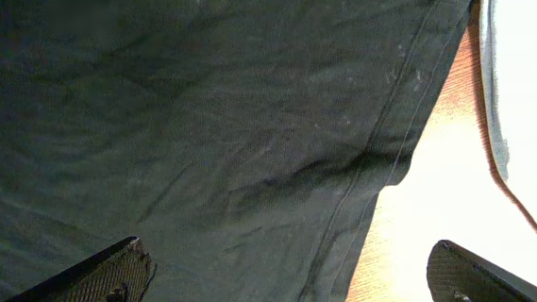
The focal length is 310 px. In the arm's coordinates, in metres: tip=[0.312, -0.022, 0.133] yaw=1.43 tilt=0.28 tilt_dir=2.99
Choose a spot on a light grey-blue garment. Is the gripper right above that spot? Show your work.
Light grey-blue garment: pixel (536, 24)
Spot straight below the gripper: (287, 160)
Offset right in the picture: about 0.172 m
Offset up in the picture: about 0.099 m
Picture right, in the arm's axes = (cos(yaw), sin(yaw)) = (cos(1.43), sin(1.43)) = (0.140, 0.990)
Picture up, in the arm's axes = (-sin(yaw), cos(yaw)) = (-0.990, 0.140)
Move = offset right * picture right + offset up * picture up = 0.172 * (0.140, 0.990) + 0.099 * (-0.990, 0.140) = (-0.074, 0.184) m
Target = tip + move = (0.312, -0.022) + (-0.074, 0.184) = (0.238, 0.162) m
Length of the move = sqrt((-0.074)^2 + 0.184^2) = 0.198 m
Lined up (within 0.02 m)? 0.198 >= 0.02, so no
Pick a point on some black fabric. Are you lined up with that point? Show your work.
Black fabric: pixel (210, 99)
Spot straight below the gripper: (287, 160)
Offset right in the picture: about -0.057 m
Offset up in the picture: about 0.047 m
Picture right, in the arm's axes = (cos(yaw), sin(yaw)) = (cos(1.43), sin(1.43)) = (0.140, 0.990)
Picture up, in the arm's axes = (-sin(yaw), cos(yaw)) = (-0.990, 0.140)
Move = offset right * picture right + offset up * picture up = -0.057 * (0.140, 0.990) + 0.047 * (-0.990, 0.140) = (-0.055, -0.050) m
Target = tip + move = (0.312, -0.022) + (-0.055, -0.050) = (0.257, -0.072) m
Length of the move = sqrt((-0.055)^2 + (-0.050)^2) = 0.074 m
Lined up (within 0.02 m)? 0.074 >= 0.02, so no
